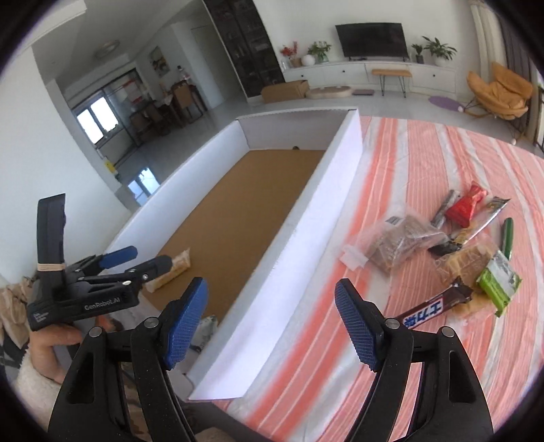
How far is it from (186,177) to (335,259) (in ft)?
1.107

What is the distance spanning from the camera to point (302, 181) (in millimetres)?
362

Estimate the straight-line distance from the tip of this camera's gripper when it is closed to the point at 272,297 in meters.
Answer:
0.048

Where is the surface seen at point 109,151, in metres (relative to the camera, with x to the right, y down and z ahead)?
(-3.449, -1.605, 3.325)

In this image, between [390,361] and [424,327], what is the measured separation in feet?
0.530

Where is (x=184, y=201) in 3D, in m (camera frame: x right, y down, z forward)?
(-0.179, -0.052, 0.417)

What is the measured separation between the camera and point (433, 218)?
0.720 ft

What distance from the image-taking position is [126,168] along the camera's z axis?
120.79 inches

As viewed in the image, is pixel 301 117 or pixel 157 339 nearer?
pixel 157 339

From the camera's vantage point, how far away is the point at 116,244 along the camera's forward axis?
0.306m

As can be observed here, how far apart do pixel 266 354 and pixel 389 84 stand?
9.058 feet

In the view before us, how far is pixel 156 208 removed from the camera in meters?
0.371

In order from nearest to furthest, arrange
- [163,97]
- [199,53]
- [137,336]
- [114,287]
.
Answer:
[137,336] → [114,287] → [199,53] → [163,97]

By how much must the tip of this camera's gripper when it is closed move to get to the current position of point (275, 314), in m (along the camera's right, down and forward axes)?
(0.004, 0.045, 0.051)

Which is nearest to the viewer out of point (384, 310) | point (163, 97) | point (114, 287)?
point (114, 287)

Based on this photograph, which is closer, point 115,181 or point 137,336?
point 137,336

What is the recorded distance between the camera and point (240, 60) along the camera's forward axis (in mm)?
2482

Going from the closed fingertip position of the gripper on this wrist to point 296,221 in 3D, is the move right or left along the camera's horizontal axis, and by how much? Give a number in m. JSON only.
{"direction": "right", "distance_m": 0.023}

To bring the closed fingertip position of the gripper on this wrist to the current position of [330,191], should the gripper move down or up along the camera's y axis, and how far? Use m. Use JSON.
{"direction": "up", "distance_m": 0.077}

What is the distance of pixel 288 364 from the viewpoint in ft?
0.577

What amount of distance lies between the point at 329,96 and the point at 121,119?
13.993 ft

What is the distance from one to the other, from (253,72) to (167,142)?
184.9 cm

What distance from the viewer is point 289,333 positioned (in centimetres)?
19.9

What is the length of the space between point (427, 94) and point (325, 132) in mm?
2474

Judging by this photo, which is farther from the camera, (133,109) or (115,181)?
(133,109)

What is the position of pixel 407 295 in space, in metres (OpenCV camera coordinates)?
(0.147, 0.074, 0.178)

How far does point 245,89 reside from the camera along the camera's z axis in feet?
9.450
